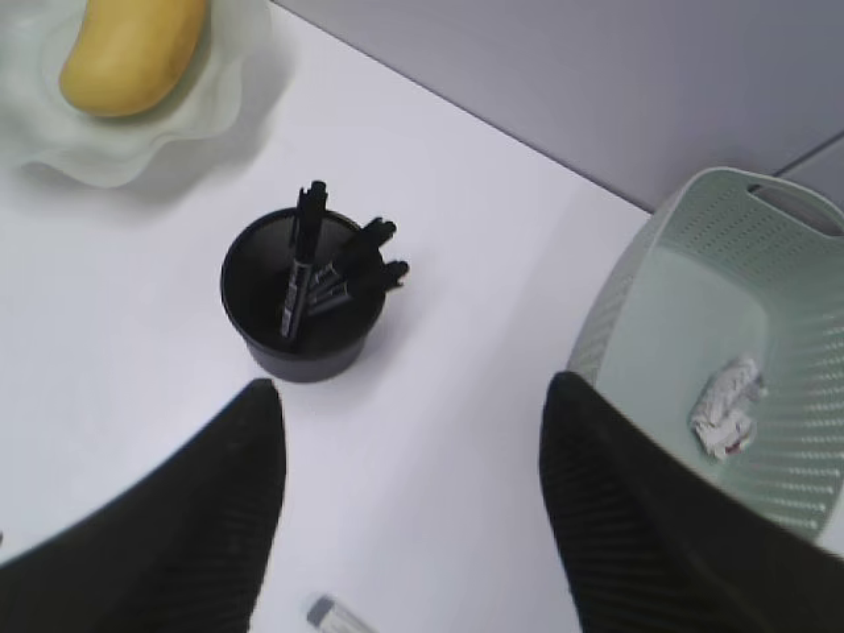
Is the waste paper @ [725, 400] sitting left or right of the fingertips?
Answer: right
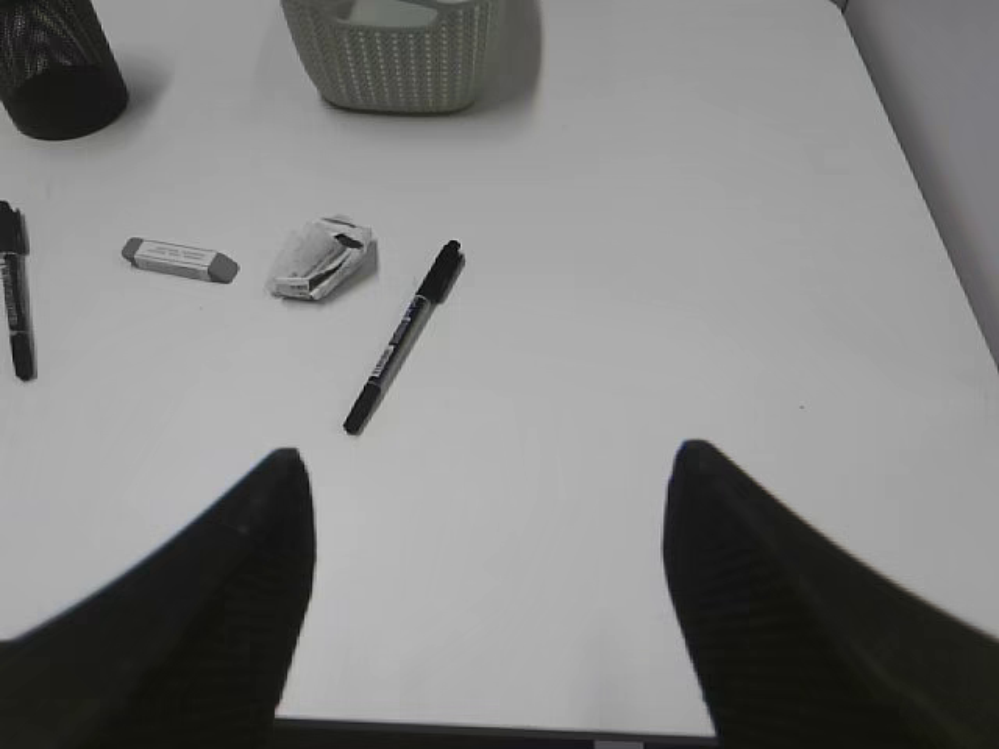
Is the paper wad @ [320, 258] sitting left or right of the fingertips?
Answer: left
